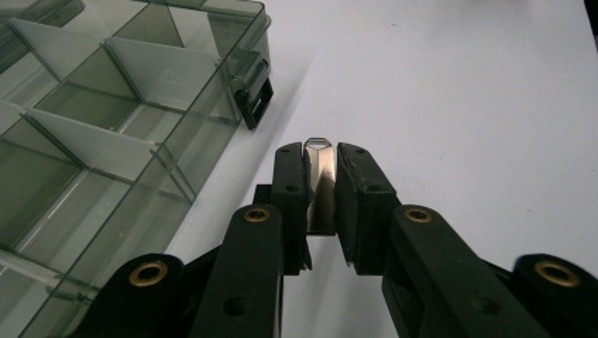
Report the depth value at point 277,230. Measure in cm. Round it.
7 centimetres
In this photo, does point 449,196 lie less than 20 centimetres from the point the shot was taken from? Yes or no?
yes
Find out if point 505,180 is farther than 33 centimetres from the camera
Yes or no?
no
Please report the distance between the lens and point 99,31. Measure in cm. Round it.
21 centimetres
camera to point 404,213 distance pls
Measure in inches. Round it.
3 inches
